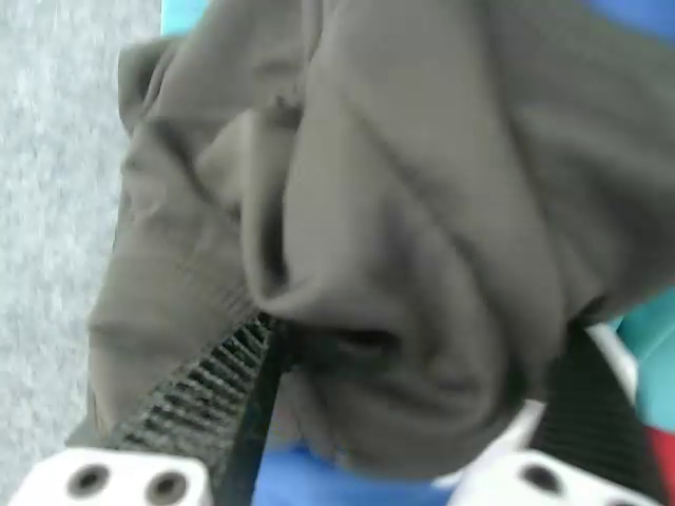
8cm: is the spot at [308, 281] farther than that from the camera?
Yes

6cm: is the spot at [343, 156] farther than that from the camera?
Yes

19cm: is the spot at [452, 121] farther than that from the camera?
No

